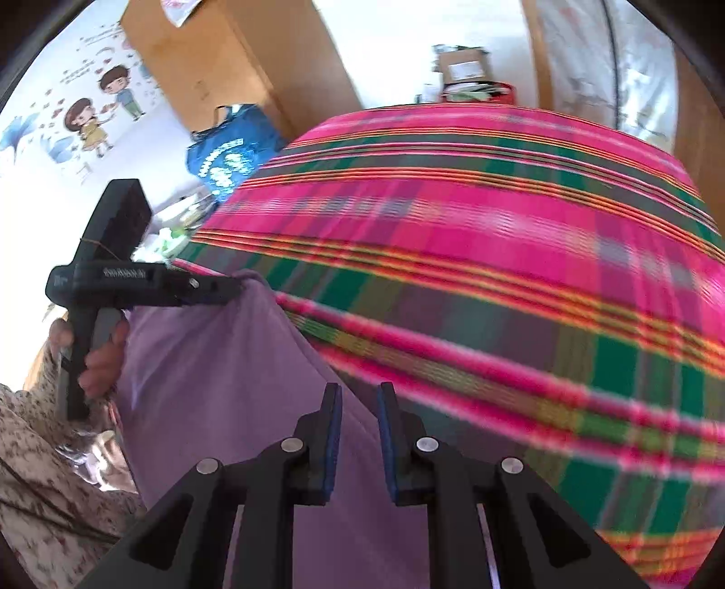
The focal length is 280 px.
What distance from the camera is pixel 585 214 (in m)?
0.17

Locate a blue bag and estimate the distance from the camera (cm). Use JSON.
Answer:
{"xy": [231, 150], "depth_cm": 65.8}

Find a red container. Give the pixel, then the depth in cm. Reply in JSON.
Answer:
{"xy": [480, 92], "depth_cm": 72.8}

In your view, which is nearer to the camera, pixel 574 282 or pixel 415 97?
pixel 574 282

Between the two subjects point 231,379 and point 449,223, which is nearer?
point 231,379

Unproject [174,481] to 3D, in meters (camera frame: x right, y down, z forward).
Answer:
(-0.147, 0.129, 0.156)

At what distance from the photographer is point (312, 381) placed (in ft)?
0.53

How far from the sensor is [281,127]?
914mm

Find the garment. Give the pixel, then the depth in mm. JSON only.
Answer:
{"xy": [217, 362], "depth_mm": 199}

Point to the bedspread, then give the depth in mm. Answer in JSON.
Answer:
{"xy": [498, 253], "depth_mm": 184}

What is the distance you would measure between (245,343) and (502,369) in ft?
0.58

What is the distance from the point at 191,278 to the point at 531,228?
27.2 cm

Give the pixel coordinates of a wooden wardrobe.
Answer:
(226, 59)

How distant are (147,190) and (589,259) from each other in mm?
1848

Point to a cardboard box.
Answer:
[464, 65]

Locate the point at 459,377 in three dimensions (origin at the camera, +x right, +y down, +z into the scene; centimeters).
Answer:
(5.7, 3.3, 15.0)

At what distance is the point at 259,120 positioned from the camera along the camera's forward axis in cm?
66.6

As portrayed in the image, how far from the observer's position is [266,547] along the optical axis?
0.04 meters

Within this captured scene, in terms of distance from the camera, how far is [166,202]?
1.26m

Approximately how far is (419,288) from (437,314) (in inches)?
0.99

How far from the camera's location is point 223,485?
6.3 cm

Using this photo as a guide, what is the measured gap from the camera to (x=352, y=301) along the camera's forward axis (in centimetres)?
20.6

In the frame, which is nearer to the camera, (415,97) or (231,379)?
(231,379)
